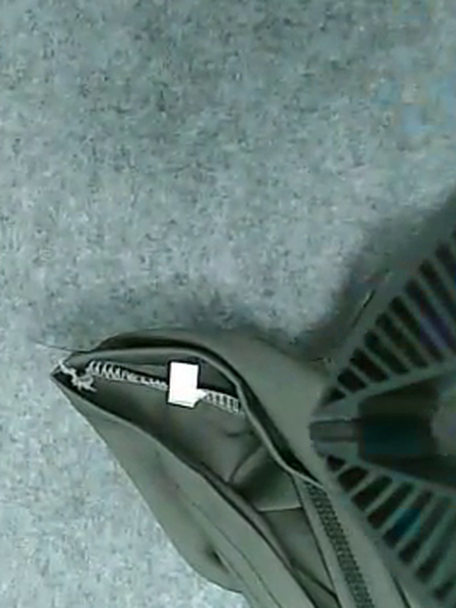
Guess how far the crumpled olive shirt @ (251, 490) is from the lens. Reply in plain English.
It's about 11.9 in away.
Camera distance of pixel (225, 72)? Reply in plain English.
Roughly 12.8 in from the viewpoint.
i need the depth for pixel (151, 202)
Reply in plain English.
Roughly 13.1 in.
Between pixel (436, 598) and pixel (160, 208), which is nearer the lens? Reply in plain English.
Pixel (436, 598), I think.
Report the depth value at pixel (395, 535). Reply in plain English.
Estimated at 4.1 in.
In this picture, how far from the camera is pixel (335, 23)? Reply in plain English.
12.4 in, roughly.
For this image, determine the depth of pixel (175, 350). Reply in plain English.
About 11.7 in from the camera.
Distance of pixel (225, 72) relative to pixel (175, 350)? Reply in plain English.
Just about 4.6 in.
